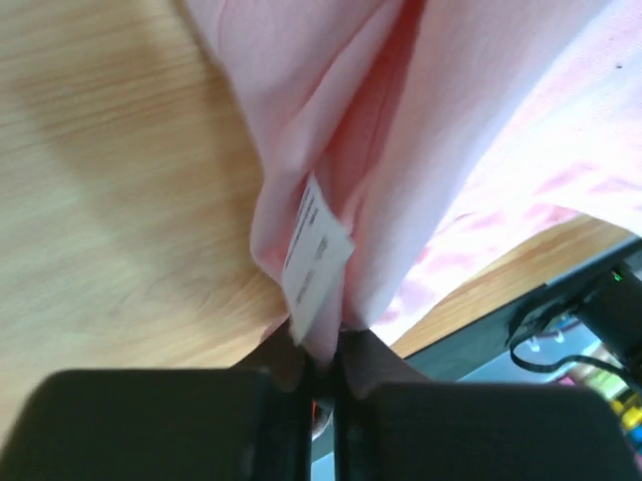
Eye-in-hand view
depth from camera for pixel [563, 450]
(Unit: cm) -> ~2.9 cm
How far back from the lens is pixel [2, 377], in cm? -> ~12.1 cm
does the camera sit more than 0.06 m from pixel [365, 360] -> yep
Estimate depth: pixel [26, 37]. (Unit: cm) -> ~7.0 cm
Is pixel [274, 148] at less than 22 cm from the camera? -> yep
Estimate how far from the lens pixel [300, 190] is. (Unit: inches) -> ~4.2 in
